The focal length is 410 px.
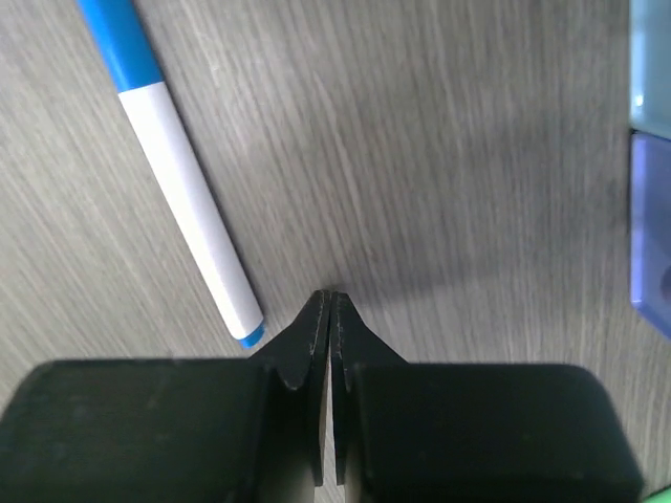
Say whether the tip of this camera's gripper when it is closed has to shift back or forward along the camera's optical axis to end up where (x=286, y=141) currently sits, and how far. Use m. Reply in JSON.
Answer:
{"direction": "back", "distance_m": 0.022}

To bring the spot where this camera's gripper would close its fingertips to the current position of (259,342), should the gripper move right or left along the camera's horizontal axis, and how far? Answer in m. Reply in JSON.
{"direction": "left", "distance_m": 0.028}

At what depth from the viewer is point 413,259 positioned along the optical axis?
0.15m

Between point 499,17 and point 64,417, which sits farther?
point 499,17

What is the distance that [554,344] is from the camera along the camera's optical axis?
170 mm

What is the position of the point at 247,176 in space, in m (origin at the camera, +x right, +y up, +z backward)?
(-0.029, 0.024, -0.132)

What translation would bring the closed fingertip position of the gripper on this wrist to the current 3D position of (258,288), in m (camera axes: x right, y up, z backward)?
(-0.026, 0.004, -0.002)

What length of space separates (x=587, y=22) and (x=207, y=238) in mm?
130

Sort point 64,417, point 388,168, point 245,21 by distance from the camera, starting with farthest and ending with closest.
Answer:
point 388,168 → point 245,21 → point 64,417

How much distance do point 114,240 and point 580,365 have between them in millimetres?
192

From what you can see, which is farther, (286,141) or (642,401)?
(642,401)

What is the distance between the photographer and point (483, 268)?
5.95 inches

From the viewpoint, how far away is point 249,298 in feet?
0.49

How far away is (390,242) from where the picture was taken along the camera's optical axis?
145 millimetres

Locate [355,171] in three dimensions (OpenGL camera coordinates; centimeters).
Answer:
(0.6, 2.6, -13.2)

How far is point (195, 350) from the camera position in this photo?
0.538 ft

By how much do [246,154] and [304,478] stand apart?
0.306 feet

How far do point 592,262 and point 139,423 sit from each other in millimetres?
164

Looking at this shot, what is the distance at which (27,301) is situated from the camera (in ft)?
0.49

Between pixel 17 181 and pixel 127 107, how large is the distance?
0.163ft

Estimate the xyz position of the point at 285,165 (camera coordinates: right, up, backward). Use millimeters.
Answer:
(-16, 27, -130)

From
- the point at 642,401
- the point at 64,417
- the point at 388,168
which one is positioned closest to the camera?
the point at 64,417

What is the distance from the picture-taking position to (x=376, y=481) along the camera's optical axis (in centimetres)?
2.9

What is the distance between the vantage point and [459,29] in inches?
4.50

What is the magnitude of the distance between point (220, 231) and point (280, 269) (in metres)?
0.03

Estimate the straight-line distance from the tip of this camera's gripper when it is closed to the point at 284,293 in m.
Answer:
0.02

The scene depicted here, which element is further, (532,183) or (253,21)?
(532,183)
